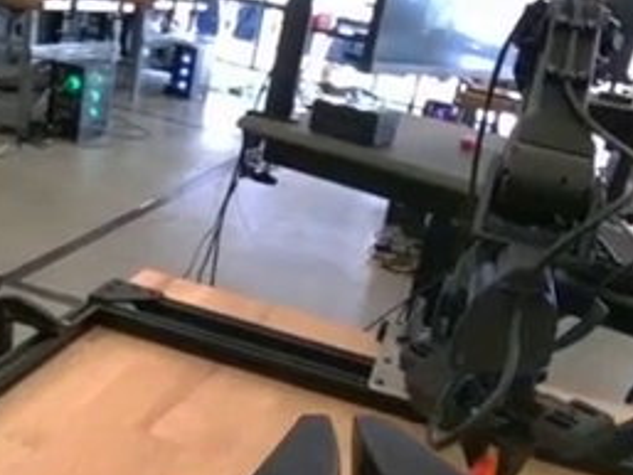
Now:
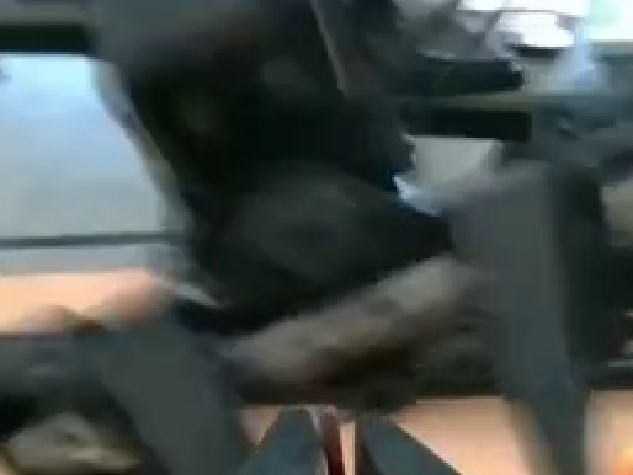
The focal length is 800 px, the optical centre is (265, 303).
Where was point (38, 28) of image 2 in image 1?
[325, 156]
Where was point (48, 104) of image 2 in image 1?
[244, 241]
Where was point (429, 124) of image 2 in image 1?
[602, 311]
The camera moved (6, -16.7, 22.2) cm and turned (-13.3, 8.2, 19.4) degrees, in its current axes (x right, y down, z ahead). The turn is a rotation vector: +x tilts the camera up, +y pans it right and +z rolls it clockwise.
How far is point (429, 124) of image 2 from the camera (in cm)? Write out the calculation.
Match in image 1: (602, 311)
Lens distortion: small
Corrected for the turn = (602, 311) rotated by (13.3, -8.2, -19.4) degrees = (439, 36)
Parallax in y = 36 - 124 = -88 px
Pixels from centre = 36 - 303 = -267 px
Depth = (focal length * move down - pixels from centre * move ahead) / parallax = (800 * (-16.7) - (-267) * 22.2) / (-88) = (-13360 - (-5927.4)) / (-88) = -7432.6 / (-88) = 84.5 cm
